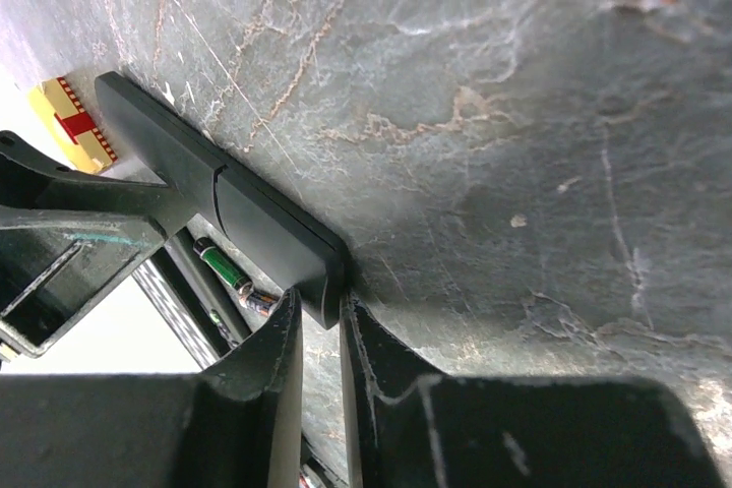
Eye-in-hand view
How far apart sideways are the gripper tips and the red-yellow block seen at 56,104, and in what direction? In centimetres, please. Just the number. Count right as positive. Answer: -18
Looking at this frame, should the TCP go left to align with the green battery seen at 224,266? Return a boolean. Answer: true
What's the remaining forward stroke to the green battery seen at 224,266? In centimetres, please. Just the number. Answer: 6
From this vantage point, how far off is the red-yellow block seen at 56,104? In centimetres, please. Just the number. Answer: 29
